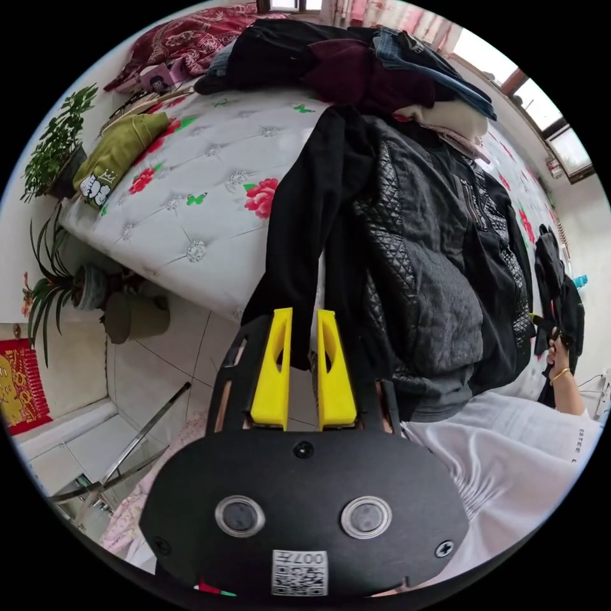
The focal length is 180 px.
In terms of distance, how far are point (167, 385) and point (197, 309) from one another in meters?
0.659

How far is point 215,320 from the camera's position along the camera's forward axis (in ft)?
3.537

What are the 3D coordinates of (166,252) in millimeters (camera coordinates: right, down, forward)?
(-243, -99, 240)

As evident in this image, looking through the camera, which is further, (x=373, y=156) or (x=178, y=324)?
(x=178, y=324)

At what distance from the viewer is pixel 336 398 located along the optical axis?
0.068 m

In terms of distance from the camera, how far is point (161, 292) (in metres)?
0.975

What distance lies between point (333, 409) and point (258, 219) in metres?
0.273

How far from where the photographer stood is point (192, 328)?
1065 millimetres

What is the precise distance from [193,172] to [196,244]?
0.178 metres

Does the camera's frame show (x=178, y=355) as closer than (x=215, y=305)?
No

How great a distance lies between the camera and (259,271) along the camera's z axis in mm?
245

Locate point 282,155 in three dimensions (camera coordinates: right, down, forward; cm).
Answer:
(-4.7, -28.9, 25.8)

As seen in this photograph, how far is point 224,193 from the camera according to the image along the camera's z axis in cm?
25.0

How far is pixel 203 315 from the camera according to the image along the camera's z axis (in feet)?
3.523

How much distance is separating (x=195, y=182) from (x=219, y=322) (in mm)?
959

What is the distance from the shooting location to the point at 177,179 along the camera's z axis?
0.247 m

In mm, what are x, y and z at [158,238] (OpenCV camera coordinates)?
(-271, -130, 238)

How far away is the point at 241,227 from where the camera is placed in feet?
0.813

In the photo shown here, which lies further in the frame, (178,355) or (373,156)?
(178,355)

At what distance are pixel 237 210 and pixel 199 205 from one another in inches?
3.15

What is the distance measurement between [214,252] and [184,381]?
4.071 ft
